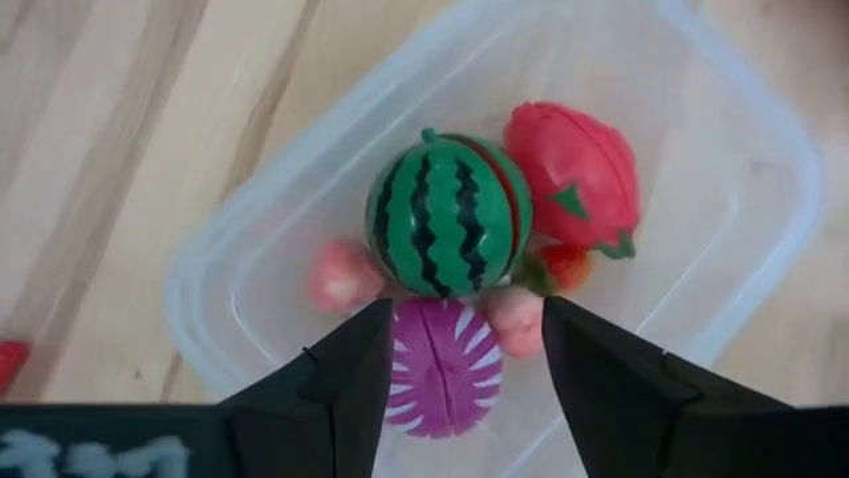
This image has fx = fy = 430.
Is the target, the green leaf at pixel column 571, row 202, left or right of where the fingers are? Right.
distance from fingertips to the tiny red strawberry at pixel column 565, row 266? 8.7 cm.
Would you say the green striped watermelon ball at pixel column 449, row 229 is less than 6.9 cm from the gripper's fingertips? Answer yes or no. Yes.
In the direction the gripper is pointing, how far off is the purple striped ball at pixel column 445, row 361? 3.3 cm.
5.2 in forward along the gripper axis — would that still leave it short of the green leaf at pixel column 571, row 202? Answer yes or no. No.
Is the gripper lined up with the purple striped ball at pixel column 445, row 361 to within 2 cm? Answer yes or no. No.
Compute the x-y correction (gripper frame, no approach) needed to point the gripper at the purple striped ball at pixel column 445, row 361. Left 0.4 cm, down 3.9 cm.
